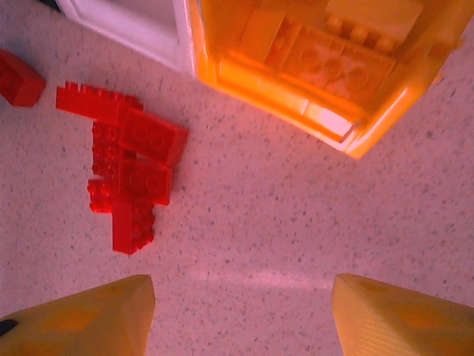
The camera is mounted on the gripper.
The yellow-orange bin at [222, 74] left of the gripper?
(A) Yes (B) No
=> A
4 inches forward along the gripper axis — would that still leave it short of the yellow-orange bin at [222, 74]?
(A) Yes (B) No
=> A
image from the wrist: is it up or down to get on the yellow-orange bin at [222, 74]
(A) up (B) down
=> A
